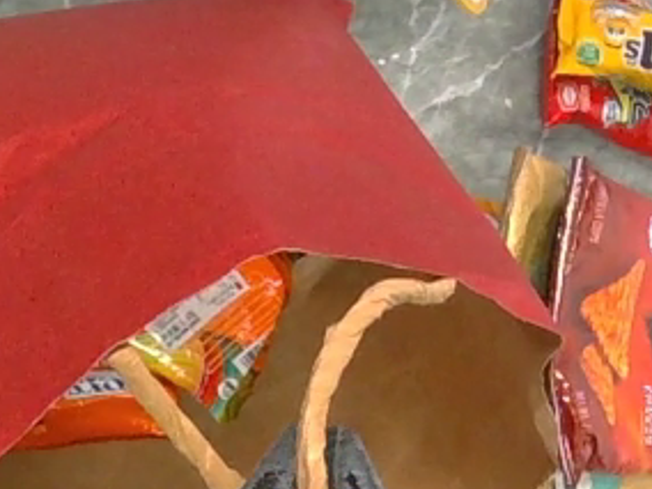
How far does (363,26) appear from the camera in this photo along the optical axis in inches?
20.99

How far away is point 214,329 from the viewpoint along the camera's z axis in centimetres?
42.6

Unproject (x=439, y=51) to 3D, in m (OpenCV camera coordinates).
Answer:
(0.069, -0.116, 0.556)

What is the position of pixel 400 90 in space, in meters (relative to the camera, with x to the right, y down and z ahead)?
(0.045, -0.090, 0.541)

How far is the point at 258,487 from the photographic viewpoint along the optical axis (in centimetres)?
11.0

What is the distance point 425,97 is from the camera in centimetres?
54.9

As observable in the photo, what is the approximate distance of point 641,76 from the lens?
0.56 metres

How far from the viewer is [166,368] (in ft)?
1.37

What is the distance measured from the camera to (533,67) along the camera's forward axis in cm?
59.0

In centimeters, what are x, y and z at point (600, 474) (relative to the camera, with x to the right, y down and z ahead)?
(17.0, 14.2, 53.9)

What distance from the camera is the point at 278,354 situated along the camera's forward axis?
446 mm

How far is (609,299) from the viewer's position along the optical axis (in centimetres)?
49.6
